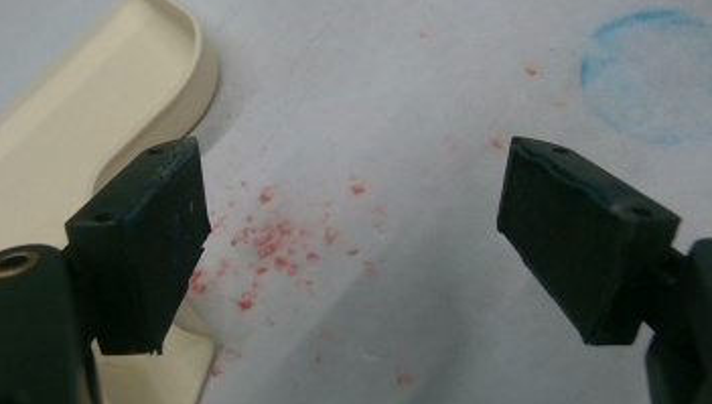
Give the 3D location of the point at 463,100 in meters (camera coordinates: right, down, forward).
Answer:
(0.036, -0.034, 0.148)

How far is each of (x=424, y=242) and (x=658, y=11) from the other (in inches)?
4.20

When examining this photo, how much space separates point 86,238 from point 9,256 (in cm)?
1.5

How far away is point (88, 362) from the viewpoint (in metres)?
0.059

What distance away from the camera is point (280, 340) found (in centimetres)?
13.0

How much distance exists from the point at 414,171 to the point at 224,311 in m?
0.075

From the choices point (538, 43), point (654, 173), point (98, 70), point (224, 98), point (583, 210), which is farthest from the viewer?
point (98, 70)

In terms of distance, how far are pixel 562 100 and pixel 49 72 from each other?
0.226 m

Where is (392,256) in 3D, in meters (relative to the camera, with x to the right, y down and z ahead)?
(0.011, 0.016, 0.133)

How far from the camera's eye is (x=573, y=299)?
85 millimetres

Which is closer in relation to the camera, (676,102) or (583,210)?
(583,210)

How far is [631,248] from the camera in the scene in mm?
72

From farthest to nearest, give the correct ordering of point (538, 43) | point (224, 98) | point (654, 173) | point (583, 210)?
1. point (224, 98)
2. point (538, 43)
3. point (654, 173)
4. point (583, 210)

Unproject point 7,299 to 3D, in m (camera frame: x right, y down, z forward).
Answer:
(-0.052, 0.015, 0.062)

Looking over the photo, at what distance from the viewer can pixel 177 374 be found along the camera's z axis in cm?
13.1

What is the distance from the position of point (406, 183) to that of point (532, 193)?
2.02 inches

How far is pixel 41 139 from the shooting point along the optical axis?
18.9 cm

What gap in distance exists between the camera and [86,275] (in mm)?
73

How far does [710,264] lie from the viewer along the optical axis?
70 millimetres

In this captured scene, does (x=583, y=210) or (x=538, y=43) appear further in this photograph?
(x=538, y=43)

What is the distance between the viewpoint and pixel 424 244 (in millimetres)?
132

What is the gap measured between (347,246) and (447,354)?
42 millimetres

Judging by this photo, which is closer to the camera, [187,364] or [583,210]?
[583,210]
